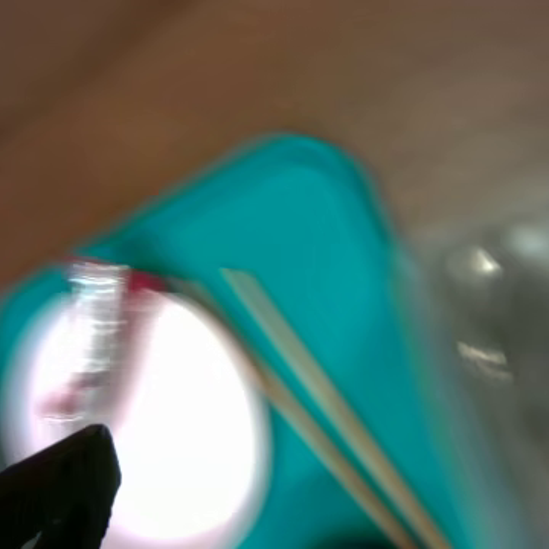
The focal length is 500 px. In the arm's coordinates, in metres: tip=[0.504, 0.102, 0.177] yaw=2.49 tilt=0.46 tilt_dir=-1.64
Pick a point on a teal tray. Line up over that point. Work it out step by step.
Teal tray: at (369, 275)
Going straight down, the gripper lands at: (438, 321)
Gap right in the picture ~ -0.039 m
Gap up in the picture ~ 0.024 m
Picture right, in the arm's axes = (cos(yaw), sin(yaw)) = (cos(2.49), sin(2.49)) = (-0.795, 0.606)
Picture up, in the arm's axes = (-sin(yaw), cos(yaw)) = (-0.606, -0.795)
Move = gap right * picture right + gap up * picture up = -0.039 * (-0.795, 0.606) + 0.024 * (-0.606, -0.795) = (0.016, -0.043) m
Target = tip + move = (0.504, 0.102) + (0.016, -0.043) = (0.520, 0.059) m
Distance to move = sqrt(0.016**2 + (-0.043)**2) = 0.046 m
Lined up before the move (within 0.02 m)? 0.046 >= 0.02, so no
